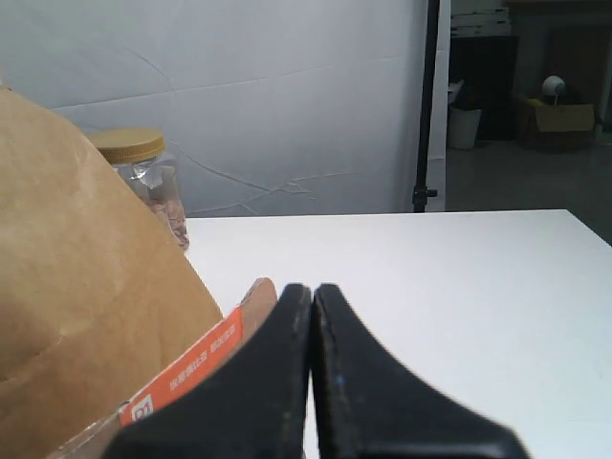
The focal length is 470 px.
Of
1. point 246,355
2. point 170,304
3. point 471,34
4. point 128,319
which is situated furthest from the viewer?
point 471,34

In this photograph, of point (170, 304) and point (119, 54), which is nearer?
point (170, 304)

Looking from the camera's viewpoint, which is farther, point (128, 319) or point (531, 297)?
point (531, 297)

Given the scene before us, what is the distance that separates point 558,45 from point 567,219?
10.091 feet

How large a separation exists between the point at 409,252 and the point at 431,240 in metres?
0.049

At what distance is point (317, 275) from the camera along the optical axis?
555 mm

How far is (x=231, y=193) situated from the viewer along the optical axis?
3.189 ft

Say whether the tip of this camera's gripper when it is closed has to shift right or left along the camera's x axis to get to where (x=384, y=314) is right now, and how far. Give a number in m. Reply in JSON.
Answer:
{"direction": "right", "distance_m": 0.080}

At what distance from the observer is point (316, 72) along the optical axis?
2.915 ft

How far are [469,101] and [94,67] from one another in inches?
115.83

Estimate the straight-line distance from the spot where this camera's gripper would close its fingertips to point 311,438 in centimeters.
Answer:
26.1

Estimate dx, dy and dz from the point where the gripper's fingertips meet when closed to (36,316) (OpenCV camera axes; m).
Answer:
(-0.125, 0.015, 0.099)

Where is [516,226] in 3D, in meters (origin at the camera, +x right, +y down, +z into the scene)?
(0.294, 0.022, 0.658)

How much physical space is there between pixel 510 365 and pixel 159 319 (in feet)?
0.972

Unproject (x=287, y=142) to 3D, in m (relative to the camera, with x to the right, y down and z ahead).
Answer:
(-0.035, -0.137, 0.937)

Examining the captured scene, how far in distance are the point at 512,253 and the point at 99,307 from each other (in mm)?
494

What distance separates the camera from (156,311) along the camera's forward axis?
31.5 cm

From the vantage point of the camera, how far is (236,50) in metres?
0.868

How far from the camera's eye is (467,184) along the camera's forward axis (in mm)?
2740

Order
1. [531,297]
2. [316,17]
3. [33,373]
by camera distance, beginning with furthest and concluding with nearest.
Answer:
[316,17] > [531,297] > [33,373]

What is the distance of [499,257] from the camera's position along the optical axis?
1.902ft

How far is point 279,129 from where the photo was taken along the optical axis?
0.927 meters

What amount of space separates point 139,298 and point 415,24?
75.4cm

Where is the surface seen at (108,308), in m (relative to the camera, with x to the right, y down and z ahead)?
(-0.110, 0.055, 0.266)

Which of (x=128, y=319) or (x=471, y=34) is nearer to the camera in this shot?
(x=128, y=319)

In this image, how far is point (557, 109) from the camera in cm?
314.3

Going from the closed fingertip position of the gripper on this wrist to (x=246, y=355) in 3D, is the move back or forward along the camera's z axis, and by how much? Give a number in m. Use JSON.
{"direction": "back", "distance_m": 0.039}
